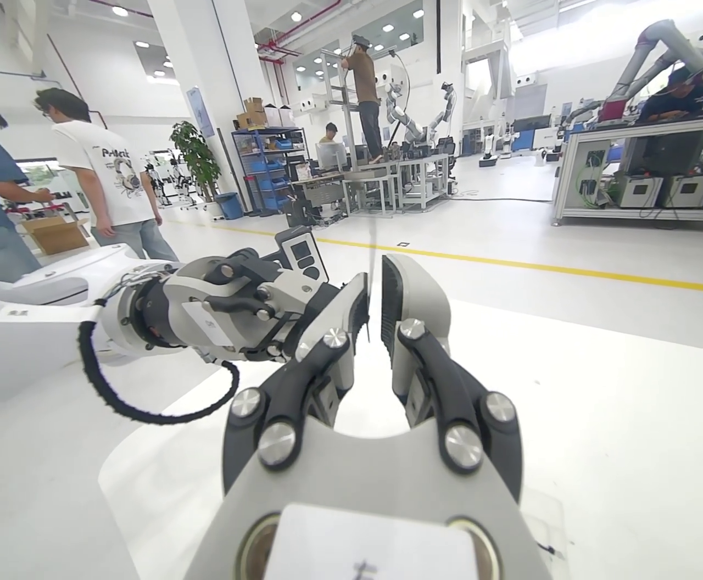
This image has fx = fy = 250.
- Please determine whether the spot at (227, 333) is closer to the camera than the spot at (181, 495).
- Yes
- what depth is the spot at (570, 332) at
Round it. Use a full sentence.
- The camera sees the spot at (570, 332) at a depth of 47 cm.
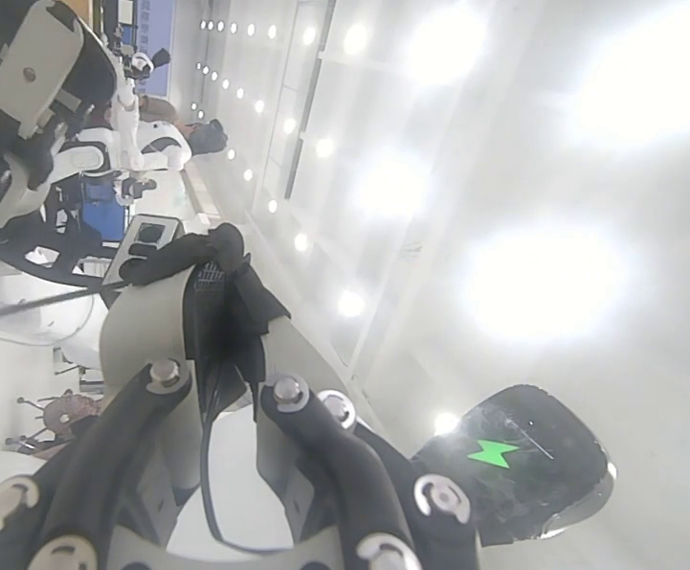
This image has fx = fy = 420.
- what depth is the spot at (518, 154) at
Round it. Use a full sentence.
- The camera sees the spot at (518, 154) at a depth of 443 cm.
